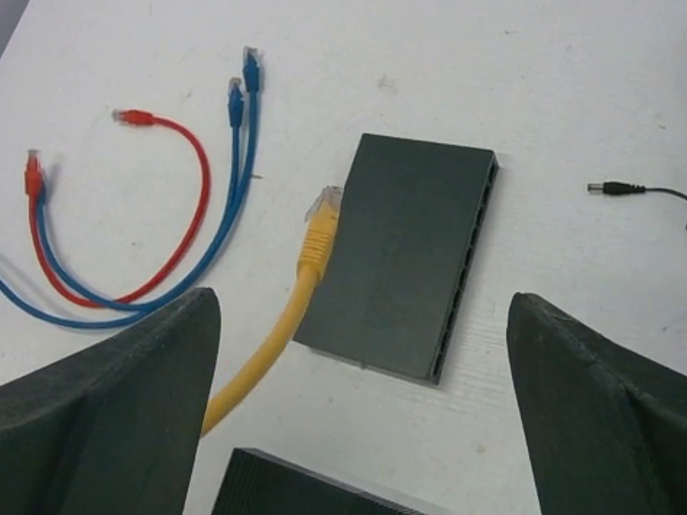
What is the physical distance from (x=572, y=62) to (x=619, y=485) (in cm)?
41.6

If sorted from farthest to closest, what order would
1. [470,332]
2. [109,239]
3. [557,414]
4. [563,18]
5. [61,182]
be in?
[61,182], [109,239], [563,18], [470,332], [557,414]

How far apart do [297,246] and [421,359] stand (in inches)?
5.62

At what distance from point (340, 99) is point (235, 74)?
11.6 centimetres

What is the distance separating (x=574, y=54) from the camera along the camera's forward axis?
1.446 ft

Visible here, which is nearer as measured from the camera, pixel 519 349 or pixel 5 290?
pixel 519 349

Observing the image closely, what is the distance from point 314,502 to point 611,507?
328 millimetres

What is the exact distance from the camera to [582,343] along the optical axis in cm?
10.4

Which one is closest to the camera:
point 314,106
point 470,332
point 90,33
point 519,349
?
point 519,349

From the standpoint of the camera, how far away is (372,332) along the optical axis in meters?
0.409

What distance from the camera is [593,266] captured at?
0.391 m

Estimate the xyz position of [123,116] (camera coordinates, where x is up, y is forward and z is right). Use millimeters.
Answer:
(132, 590, -205)

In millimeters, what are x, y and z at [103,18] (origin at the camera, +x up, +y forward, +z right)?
(256, 669, -256)

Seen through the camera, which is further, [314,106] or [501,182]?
[314,106]

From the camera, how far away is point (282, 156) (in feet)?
1.689

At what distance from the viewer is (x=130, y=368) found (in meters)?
0.097

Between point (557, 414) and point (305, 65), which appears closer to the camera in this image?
point (557, 414)

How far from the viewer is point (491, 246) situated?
422mm

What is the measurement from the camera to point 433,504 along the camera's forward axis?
15.24 inches

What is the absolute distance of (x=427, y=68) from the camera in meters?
0.487

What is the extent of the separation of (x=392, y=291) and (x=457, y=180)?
0.286 feet

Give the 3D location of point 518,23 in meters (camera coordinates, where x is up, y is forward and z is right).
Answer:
(0.180, 0.467, 0.135)

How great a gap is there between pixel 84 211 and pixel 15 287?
93 mm
